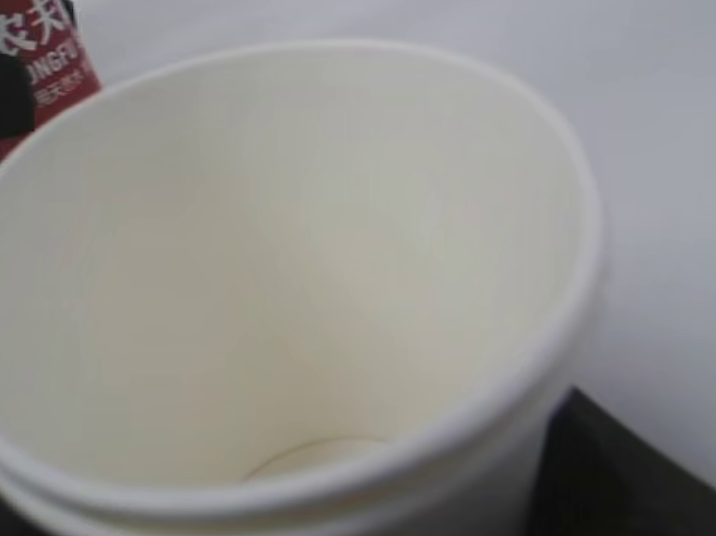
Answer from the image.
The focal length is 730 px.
In terms of depth, which comes first from the camera: the surface at (670, 151) or the cup near (277, 335)?
the cup near (277, 335)
In terms of depth, which comes first from the camera: the surface at (647, 512) or the surface at (266, 250)?
the surface at (647, 512)
In terms of depth, which comes first from the camera: the surface at (603, 30) or the surface at (254, 215)?
the surface at (254, 215)
In terms of depth, which comes first from the camera: the surface at (656, 291) or the surface at (124, 47)?
the surface at (656, 291)
